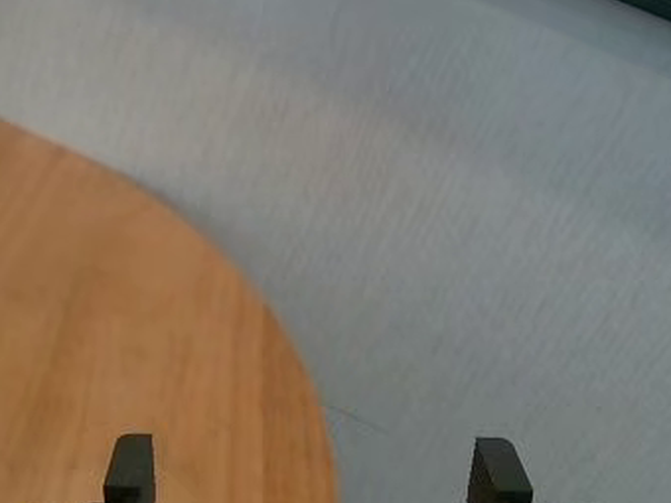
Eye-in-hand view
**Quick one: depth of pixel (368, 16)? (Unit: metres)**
Pixel (368, 16) sits about 0.503 metres away.

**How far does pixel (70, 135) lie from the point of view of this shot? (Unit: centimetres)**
It's about 57.3 centimetres away.

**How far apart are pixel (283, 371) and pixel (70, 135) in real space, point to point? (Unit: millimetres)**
It's about 268 millimetres.

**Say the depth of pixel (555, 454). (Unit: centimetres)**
I'd estimate 60.6 centimetres.

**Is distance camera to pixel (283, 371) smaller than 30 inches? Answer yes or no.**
yes

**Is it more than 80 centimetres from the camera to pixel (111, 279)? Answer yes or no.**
no

